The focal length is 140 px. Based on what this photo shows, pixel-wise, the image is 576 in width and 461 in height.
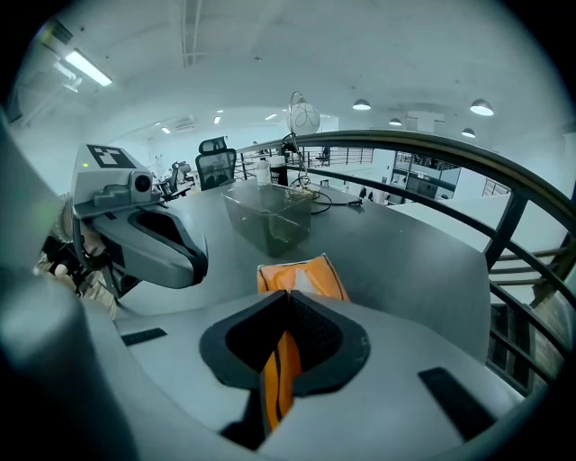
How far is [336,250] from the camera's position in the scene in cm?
26.5

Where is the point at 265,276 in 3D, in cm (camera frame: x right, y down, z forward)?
(-2.2, 4.6, 12.3)

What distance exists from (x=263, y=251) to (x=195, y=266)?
19.6cm

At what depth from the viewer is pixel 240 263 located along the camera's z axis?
247 mm

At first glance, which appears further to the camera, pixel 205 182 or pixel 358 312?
pixel 205 182

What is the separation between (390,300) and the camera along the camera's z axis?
0.526 ft

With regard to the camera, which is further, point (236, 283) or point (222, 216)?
point (222, 216)

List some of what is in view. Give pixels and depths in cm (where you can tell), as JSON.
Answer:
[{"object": "orange pack", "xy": [301, 275]}, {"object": "holder", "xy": [268, 216], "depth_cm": 22.7}]

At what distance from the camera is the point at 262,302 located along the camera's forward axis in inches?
3.27

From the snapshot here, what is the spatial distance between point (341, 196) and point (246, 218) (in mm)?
391

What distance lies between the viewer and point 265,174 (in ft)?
2.27

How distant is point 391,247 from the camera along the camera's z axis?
10.13 inches

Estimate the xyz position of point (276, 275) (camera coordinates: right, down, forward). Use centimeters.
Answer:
(-1.2, 4.4, 12.0)

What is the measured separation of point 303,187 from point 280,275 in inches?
19.07

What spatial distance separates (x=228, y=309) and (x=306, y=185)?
0.56m

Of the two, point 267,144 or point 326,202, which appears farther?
point 267,144

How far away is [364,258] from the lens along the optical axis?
0.783ft

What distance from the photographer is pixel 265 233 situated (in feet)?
0.79
